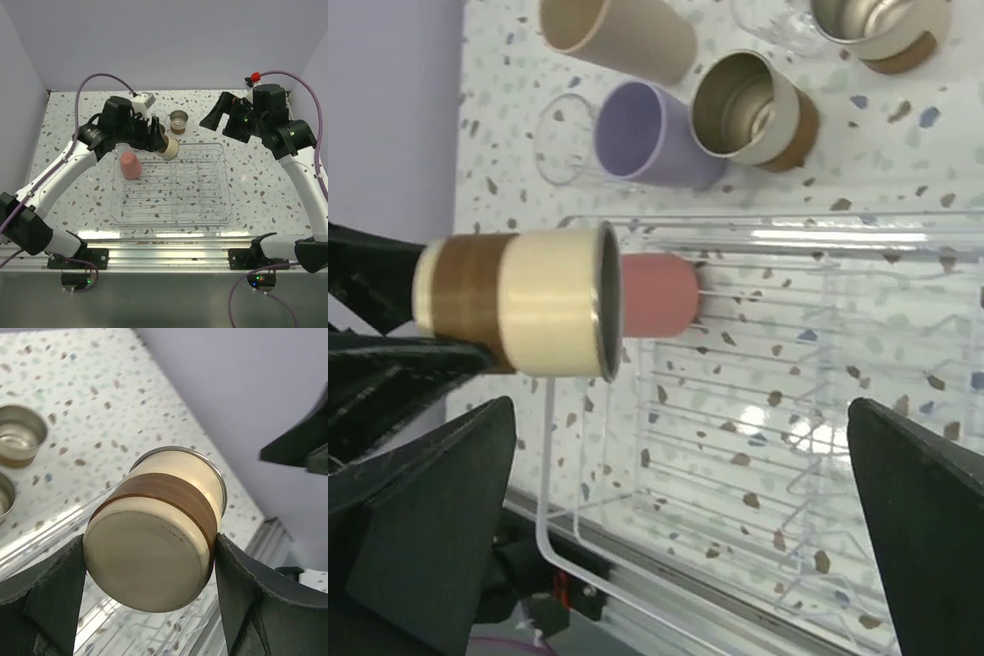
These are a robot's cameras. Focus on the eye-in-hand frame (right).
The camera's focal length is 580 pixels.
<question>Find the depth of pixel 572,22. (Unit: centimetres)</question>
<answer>51.2 centimetres</answer>
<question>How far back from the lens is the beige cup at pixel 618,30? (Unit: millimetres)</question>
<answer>469 millimetres</answer>
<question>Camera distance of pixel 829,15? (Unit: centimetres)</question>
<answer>40.0 centimetres</answer>
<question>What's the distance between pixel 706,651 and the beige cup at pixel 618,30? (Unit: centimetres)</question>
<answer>55.5 centimetres</answer>
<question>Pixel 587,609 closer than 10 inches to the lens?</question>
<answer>No</answer>
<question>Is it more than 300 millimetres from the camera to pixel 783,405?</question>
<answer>Yes</answer>
